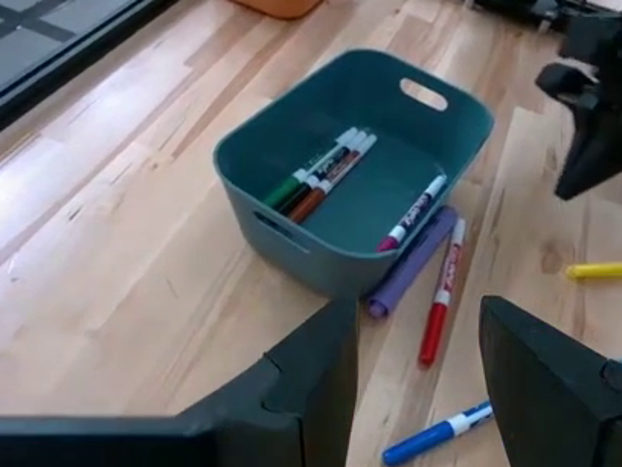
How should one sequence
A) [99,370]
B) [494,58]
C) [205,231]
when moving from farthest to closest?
[494,58], [205,231], [99,370]

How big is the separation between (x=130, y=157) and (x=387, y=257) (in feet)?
0.84

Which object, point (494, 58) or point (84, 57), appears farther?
point (494, 58)

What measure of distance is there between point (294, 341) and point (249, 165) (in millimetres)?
314

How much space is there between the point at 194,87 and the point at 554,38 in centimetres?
47.2

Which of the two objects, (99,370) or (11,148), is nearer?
(99,370)

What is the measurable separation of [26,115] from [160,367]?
27.8cm

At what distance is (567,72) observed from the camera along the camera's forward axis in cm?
39.8

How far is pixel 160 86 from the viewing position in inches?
19.92

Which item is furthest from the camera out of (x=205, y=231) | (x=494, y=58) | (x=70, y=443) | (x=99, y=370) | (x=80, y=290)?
(x=494, y=58)

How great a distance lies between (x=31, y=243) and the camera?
1.268 ft

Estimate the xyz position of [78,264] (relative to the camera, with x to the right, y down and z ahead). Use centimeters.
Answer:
(-16.3, 2.2, 37.7)

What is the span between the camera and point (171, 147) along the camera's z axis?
1.493 feet

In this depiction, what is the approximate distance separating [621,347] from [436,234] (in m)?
0.17

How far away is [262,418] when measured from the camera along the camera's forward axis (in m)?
0.06

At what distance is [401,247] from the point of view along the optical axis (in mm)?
324

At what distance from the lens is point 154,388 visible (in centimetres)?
32.4

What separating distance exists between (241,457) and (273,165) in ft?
1.25

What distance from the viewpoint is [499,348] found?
0.09 meters

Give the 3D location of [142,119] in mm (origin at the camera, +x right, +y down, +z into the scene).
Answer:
(-151, -103, 475)

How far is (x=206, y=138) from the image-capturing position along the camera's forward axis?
1.524 feet

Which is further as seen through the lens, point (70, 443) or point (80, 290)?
point (80, 290)

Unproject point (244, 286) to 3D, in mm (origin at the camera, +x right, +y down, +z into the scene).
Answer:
(-47, 38, 372)
